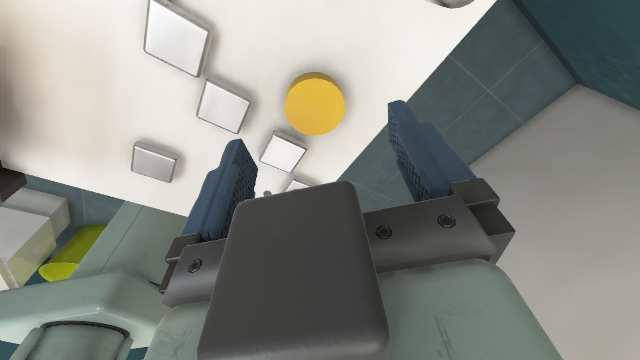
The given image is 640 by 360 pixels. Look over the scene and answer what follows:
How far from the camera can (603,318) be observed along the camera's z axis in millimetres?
802

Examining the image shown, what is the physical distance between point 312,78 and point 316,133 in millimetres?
46

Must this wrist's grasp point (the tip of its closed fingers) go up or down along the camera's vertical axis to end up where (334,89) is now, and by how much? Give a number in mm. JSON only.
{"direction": "up", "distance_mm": 40}

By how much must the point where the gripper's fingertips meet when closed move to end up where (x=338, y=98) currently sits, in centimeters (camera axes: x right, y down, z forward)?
(1.6, -3.5, 2.2)

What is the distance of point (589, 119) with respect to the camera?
102.1cm

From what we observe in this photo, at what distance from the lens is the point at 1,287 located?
3.943 feet

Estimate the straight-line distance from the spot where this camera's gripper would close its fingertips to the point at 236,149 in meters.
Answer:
0.052

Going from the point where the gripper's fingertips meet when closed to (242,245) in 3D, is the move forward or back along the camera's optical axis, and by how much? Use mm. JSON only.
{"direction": "back", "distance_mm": 107}

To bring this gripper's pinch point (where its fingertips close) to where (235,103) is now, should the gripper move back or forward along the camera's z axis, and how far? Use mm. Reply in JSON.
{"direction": "forward", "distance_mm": 24}

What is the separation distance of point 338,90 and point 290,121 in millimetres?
45

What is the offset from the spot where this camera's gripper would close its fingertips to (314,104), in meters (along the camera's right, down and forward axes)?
(-0.002, -0.031, 0.025)

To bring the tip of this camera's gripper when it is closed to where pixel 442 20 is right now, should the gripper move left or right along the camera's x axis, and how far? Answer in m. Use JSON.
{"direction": "right", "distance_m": 0.086}

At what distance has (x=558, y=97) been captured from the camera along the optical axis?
1.148 meters

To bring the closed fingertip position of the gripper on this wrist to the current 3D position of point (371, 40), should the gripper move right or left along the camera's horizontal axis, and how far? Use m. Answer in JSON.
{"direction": "right", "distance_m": 0.039}

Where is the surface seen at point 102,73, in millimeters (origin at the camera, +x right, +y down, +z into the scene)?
(-159, -78, 169)

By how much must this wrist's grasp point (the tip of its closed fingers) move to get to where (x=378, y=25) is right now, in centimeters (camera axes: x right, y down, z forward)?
(4.2, -7.8, 0.3)

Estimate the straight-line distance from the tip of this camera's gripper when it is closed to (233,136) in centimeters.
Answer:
9.6

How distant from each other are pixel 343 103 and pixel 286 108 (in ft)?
0.147

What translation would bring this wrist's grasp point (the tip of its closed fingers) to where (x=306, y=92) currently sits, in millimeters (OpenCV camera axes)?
(-8, -38, 18)

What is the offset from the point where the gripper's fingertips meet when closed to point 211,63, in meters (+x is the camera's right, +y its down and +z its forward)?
(-0.077, -0.057, 0.013)
